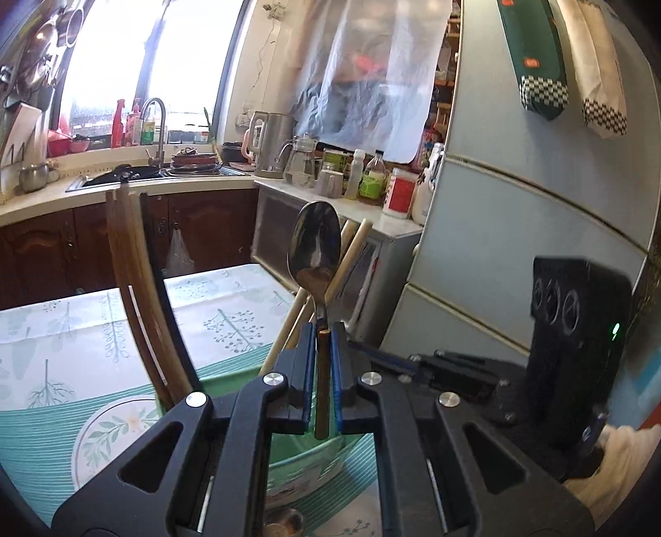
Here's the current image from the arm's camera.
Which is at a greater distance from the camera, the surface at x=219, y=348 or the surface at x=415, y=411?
surface at x=219, y=348
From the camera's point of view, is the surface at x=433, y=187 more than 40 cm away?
yes
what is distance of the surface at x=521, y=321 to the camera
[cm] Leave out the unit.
41.4
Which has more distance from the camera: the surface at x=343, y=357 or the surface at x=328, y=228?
surface at x=328, y=228
